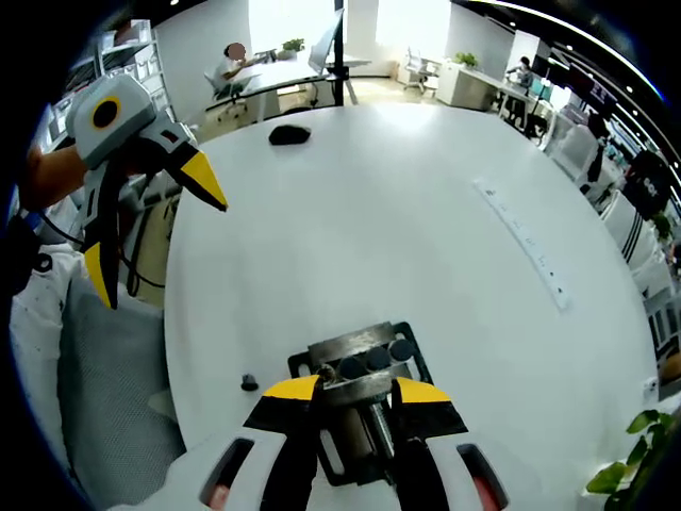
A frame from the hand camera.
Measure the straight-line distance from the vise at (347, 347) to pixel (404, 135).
0.502 metres
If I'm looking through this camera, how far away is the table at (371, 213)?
0.327 metres
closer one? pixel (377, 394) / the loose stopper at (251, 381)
pixel (377, 394)
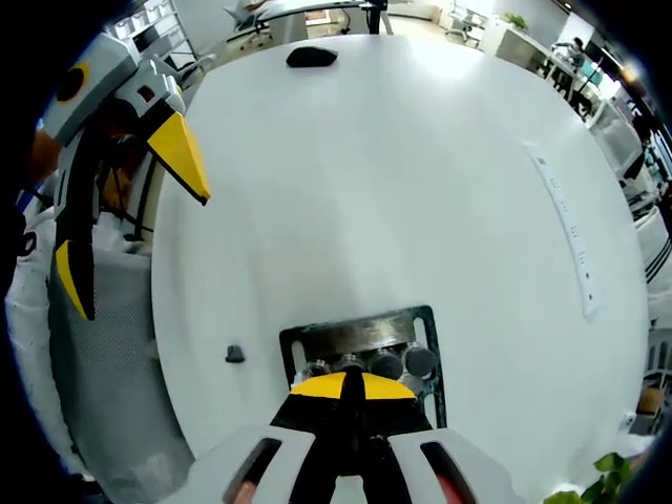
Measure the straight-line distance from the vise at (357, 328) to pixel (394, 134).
0.229 metres
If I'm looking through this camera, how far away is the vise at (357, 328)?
0.148 metres
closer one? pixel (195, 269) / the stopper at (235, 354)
the stopper at (235, 354)
